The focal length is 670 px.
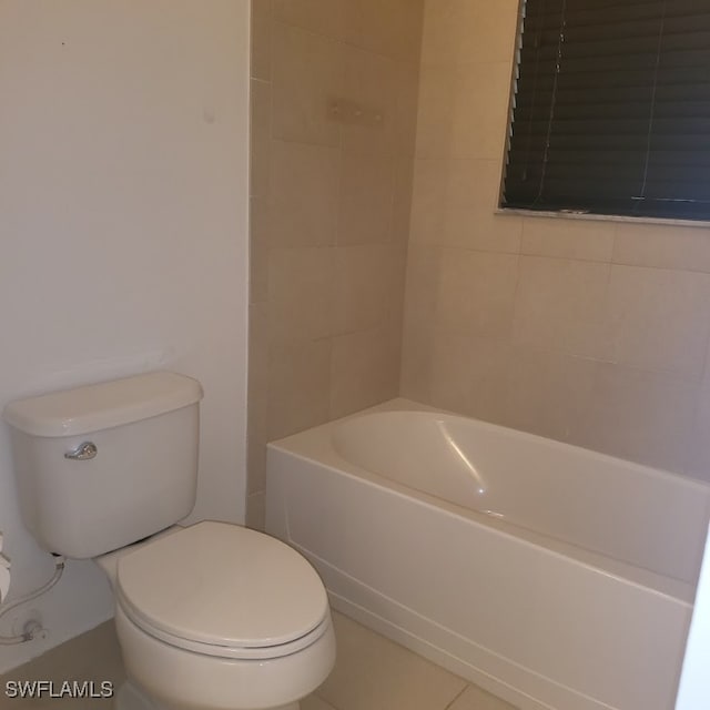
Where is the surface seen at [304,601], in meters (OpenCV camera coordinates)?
(-0.10, 0.50, 1.37)

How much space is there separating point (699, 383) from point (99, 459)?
168 cm

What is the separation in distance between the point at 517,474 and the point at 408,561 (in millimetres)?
627

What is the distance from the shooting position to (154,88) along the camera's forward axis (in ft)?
5.44

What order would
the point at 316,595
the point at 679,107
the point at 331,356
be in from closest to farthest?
the point at 316,595 < the point at 679,107 < the point at 331,356

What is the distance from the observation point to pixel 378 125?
2.30m

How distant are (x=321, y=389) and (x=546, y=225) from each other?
3.06ft

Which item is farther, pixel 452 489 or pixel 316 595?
pixel 452 489

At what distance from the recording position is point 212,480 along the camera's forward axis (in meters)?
2.03

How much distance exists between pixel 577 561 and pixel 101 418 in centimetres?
114

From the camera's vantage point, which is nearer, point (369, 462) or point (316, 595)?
point (316, 595)

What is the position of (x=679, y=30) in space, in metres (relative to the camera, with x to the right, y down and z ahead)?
(0.92, -0.92, 1.91)

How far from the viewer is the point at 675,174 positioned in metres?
1.97

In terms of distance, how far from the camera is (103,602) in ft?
6.09

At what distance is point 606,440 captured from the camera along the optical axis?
221 centimetres

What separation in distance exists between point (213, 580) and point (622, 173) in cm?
165

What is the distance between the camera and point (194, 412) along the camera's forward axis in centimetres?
170

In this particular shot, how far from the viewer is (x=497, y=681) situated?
1.75 m

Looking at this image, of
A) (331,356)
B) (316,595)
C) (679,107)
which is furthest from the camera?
(331,356)

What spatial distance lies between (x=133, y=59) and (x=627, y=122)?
4.64 ft

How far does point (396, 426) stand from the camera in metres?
2.48

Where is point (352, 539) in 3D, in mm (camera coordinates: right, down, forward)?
(-8, 547, 1992)

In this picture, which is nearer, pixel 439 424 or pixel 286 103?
pixel 286 103
